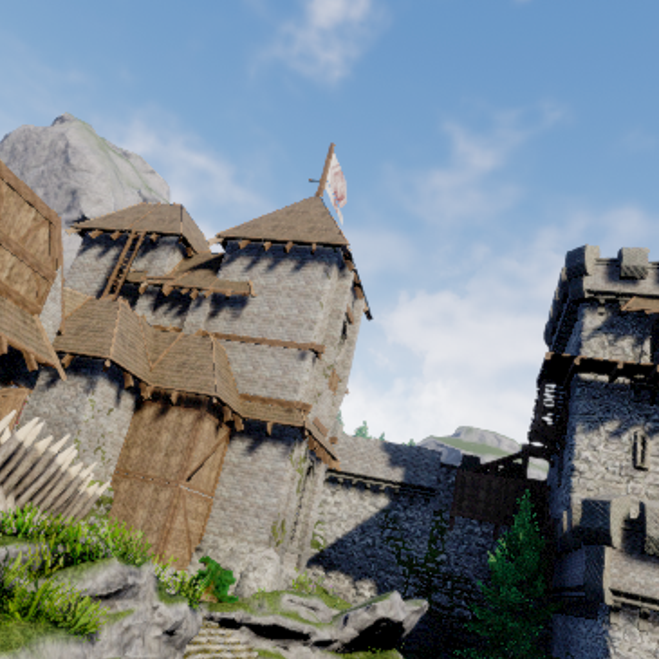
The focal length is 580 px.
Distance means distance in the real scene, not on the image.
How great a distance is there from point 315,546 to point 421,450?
31.8ft

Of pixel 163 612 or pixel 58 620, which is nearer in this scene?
pixel 58 620

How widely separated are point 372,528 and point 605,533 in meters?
18.0

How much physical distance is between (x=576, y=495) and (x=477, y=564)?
9.72 metres

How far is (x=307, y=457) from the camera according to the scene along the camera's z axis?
26.7 meters

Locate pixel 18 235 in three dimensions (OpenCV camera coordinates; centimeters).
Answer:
(-922, -276, 1694)

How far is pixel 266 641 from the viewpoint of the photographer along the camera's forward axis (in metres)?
21.0

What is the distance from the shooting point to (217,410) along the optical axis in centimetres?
2387

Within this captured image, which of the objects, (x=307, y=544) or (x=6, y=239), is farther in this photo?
(x=307, y=544)

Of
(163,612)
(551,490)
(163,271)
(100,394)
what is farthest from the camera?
(551,490)

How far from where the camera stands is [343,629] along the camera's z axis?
2428 centimetres

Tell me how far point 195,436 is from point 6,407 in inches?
298

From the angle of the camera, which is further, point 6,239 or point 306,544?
point 306,544

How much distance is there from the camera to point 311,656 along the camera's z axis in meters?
22.7

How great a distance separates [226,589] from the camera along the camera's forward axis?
20530 millimetres

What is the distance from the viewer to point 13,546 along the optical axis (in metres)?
9.06

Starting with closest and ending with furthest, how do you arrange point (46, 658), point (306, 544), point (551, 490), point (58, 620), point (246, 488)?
1. point (46, 658)
2. point (58, 620)
3. point (246, 488)
4. point (306, 544)
5. point (551, 490)

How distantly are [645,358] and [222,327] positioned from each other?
73.7 feet

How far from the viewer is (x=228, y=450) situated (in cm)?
2512

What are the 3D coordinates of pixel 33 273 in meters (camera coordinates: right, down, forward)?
(-9.13, -1.70, 17.58)

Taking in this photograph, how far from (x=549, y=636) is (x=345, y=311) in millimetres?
23078

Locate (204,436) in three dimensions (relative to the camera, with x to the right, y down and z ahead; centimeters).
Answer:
(-506, 432, 2301)

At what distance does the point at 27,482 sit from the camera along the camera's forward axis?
11267mm
